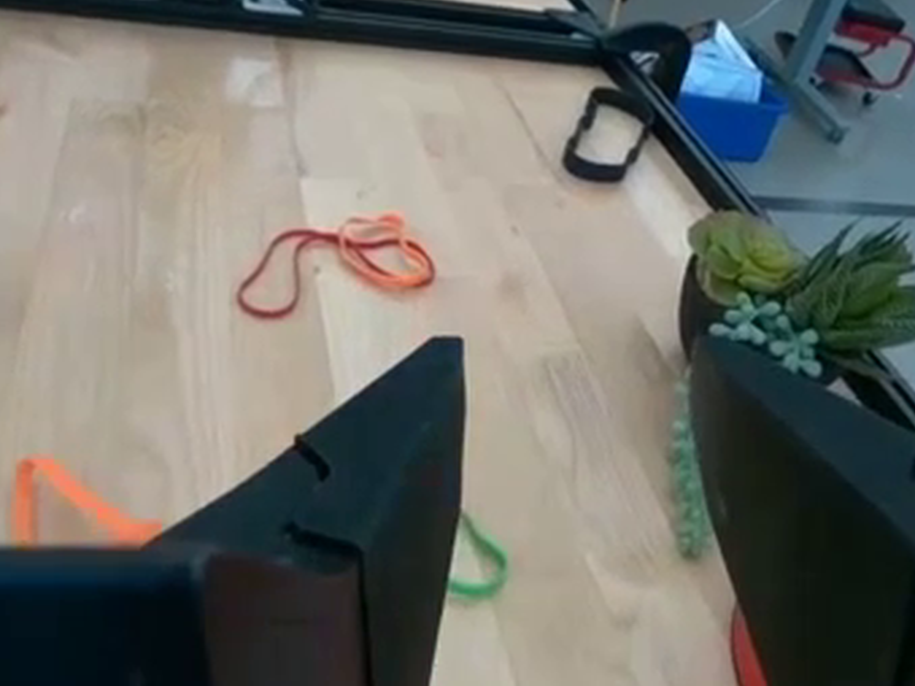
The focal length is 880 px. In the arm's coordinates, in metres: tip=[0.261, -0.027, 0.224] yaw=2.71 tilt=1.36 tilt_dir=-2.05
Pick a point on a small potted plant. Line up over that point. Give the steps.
Small potted plant: at (829, 309)
Going straight down, the gripper lands: below the image
Offset right in the image ~ 0.188 m
Offset up in the image ~ 0.249 m
Image right, in the arm's axes = (cos(yaw), sin(yaw)) = (cos(2.71), sin(2.71)) = (-0.908, 0.418)
Image up, in the arm's axes = (-sin(yaw), cos(yaw)) = (-0.418, -0.908)
Move = offset right * image right + offset up * image up = 0.188 * (-0.908, 0.418) + 0.249 * (-0.418, -0.908) = (-0.275, -0.148) m
Goal = tip + move = (0.261, -0.027) + (-0.275, -0.148) = (-0.014, -0.175) m
Distance to move = sqrt((-0.275)**2 + (-0.148)**2) = 0.312 m
Lined up before moving (within 0.02 m)? 0.312 >= 0.02, so no
